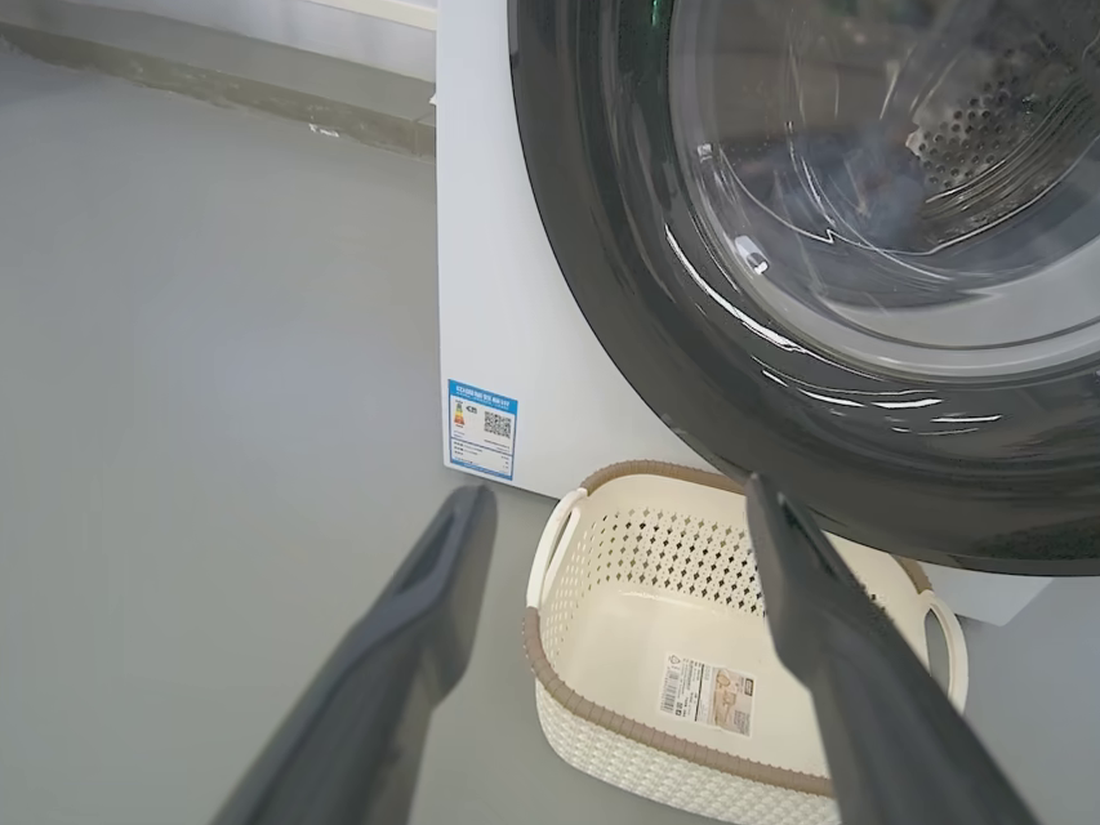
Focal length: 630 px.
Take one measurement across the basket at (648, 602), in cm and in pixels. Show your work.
Actual size ≈ 23.8 cm
Edges: (616, 466), (700, 813)
Apparent size = √((700 − 616)² + (813 − 466)²) = 357 px
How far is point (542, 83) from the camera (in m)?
0.35
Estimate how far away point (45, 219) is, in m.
0.84
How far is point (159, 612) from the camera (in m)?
0.48
